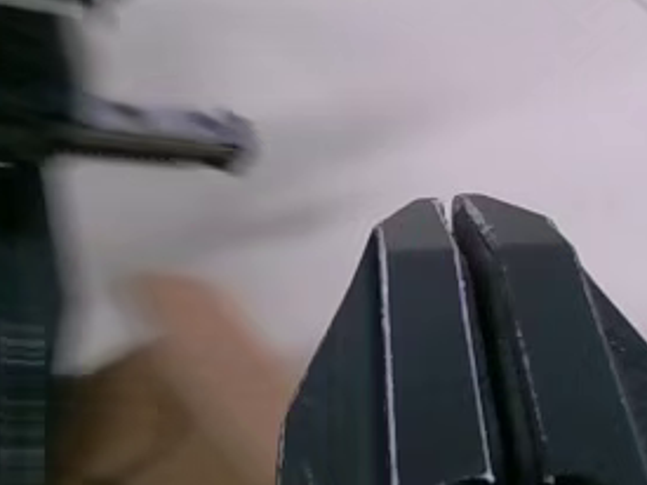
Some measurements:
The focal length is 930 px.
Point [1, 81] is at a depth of 7.5 inches.
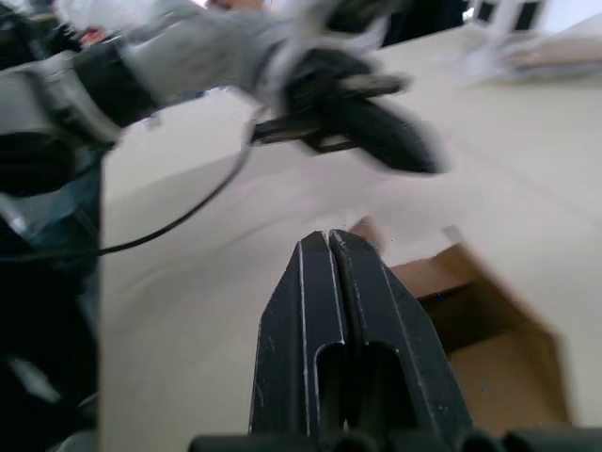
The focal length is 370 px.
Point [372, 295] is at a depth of 2.7 inches.
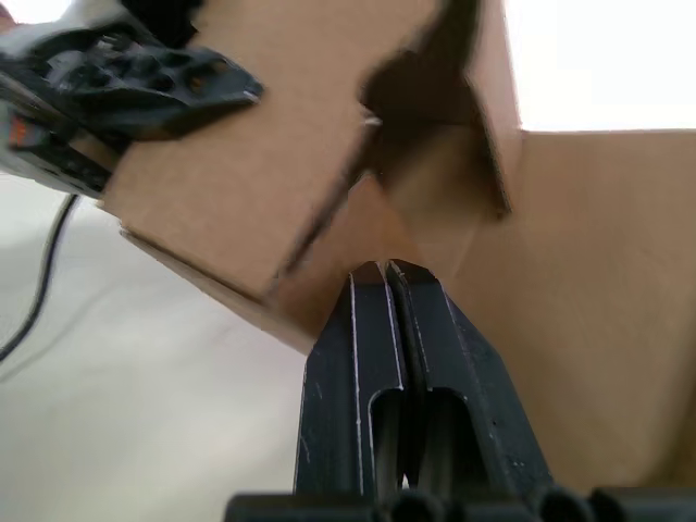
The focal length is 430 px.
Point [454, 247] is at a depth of 5.2 inches.
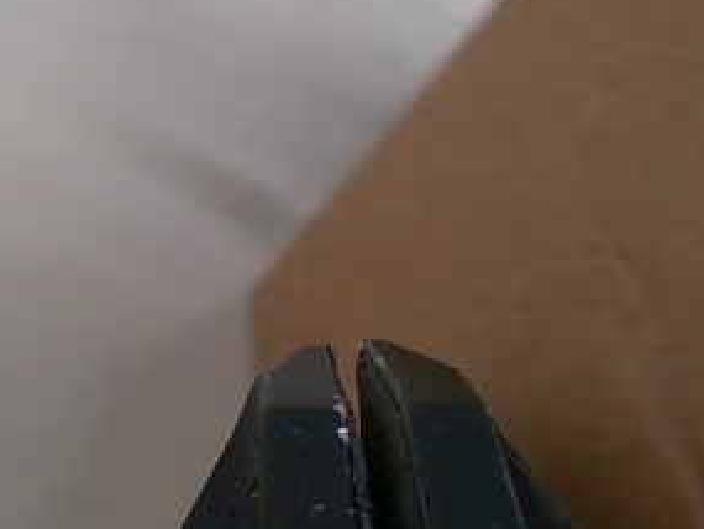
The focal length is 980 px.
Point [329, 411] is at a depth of 3.0 inches.
